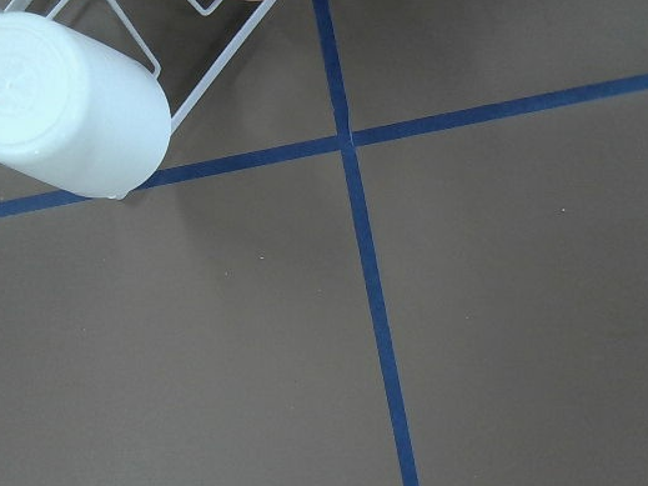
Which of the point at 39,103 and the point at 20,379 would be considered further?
the point at 20,379

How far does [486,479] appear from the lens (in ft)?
1.23

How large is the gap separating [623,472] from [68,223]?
1.290 feet

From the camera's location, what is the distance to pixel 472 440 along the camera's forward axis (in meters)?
0.37

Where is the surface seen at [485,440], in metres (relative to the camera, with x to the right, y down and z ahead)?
(0.103, 0.127, 0.373)

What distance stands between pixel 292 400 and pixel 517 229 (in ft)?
0.59

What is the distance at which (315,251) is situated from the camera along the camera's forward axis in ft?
1.23

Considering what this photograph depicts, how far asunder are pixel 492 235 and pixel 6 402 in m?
0.34

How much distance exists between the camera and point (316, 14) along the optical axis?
1.223 ft

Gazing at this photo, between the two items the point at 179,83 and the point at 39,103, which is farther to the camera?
the point at 179,83

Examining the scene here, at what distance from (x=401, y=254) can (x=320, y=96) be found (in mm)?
114

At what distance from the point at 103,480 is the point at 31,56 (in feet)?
0.93

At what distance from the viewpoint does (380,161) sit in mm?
373

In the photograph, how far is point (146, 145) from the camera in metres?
0.28

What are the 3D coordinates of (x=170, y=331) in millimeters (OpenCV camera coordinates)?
(-101, 58, 377)

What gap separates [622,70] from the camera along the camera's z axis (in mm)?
369

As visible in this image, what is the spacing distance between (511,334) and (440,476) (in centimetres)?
10.3

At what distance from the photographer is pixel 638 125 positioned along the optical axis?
369 mm

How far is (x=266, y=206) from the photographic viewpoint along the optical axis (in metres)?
0.38

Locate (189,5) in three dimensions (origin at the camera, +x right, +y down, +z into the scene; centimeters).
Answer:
(-8.7, -15.3, 37.2)
